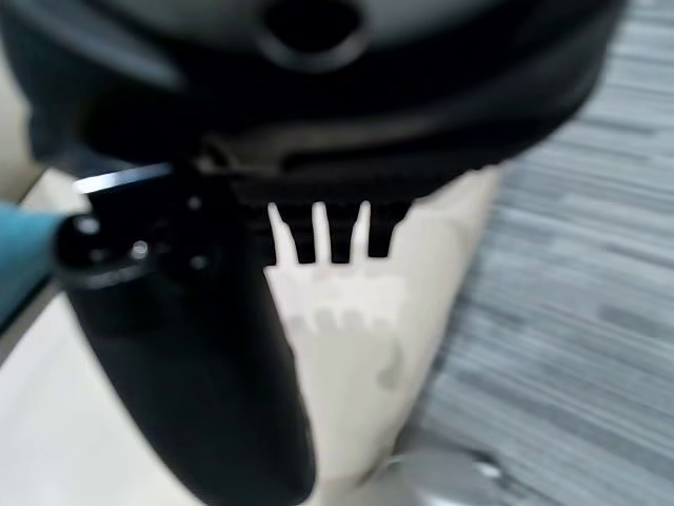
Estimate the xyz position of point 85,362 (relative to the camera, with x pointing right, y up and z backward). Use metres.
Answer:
(-0.240, -0.095, -0.303)

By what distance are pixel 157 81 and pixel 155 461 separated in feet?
0.960

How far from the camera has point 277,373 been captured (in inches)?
3.38

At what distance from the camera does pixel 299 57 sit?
4.5 centimetres

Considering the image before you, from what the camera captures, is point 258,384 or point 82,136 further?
point 258,384

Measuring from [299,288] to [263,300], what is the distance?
206 mm

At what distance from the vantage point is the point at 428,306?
326 mm

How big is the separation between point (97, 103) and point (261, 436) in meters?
0.083

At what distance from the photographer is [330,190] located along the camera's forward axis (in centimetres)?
7.1

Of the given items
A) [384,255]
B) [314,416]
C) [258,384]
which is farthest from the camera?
[314,416]

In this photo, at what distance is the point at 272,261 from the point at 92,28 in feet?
0.298

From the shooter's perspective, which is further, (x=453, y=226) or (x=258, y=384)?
(x=453, y=226)

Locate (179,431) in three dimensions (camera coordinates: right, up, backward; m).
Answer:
(-0.038, -0.041, -0.077)

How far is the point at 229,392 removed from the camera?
0.248 ft

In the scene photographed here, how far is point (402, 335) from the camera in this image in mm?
286

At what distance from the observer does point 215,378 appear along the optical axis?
0.238ft

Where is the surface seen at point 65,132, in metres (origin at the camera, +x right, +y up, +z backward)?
(-0.047, 0.023, -0.054)

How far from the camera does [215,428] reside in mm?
79

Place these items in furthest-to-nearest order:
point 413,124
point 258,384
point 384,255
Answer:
point 384,255 → point 258,384 → point 413,124

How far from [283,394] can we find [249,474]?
2.6 centimetres

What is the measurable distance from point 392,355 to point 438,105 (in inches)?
9.91

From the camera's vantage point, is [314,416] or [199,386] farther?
[314,416]

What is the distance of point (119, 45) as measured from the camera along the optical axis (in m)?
0.043
